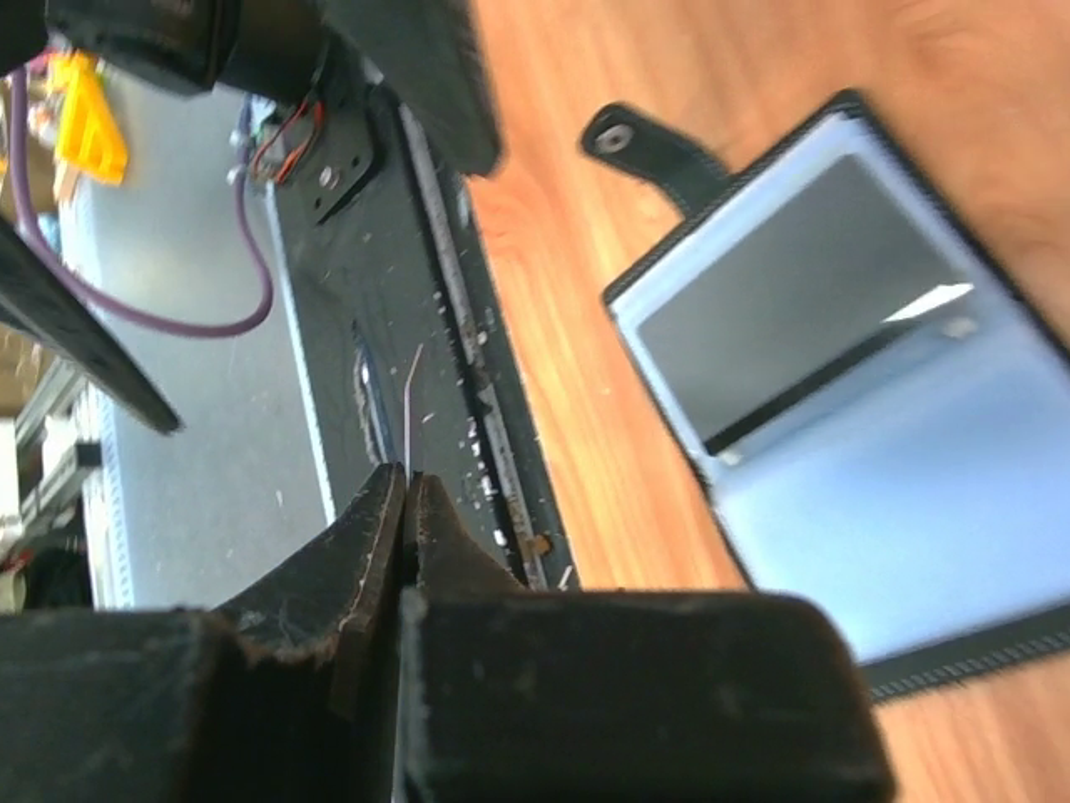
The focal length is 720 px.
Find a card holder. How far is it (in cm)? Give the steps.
Pixel: (920, 459)
Opposite edges: (613, 104), (1059, 649)
Size in pixels = √((1059 − 613)² + (649 − 104)²) = 704 px
Physical size ≈ 18.7 cm
Distance = focal length × physical size ÷ size in pixels = 720 × 18.7 ÷ 704 = 19.1 cm
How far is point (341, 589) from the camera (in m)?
0.085
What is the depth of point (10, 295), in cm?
10.7
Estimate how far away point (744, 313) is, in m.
0.227
